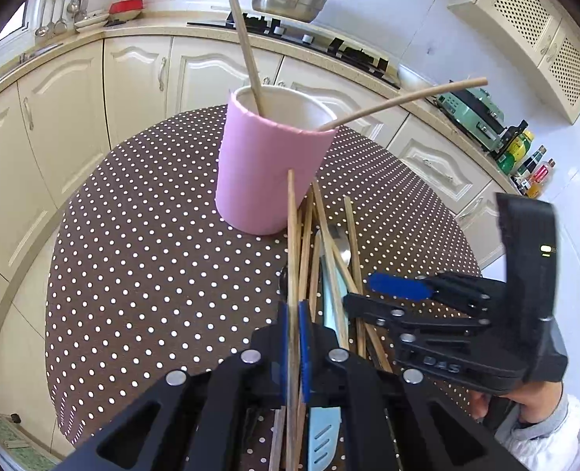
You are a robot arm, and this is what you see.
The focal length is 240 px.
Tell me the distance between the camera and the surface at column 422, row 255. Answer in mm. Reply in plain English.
Around 278 mm.
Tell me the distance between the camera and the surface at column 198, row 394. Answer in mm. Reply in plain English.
Around 61 mm.
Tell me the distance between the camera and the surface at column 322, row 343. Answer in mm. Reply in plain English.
Around 87 mm.
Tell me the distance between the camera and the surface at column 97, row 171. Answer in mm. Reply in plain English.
Around 198 mm.
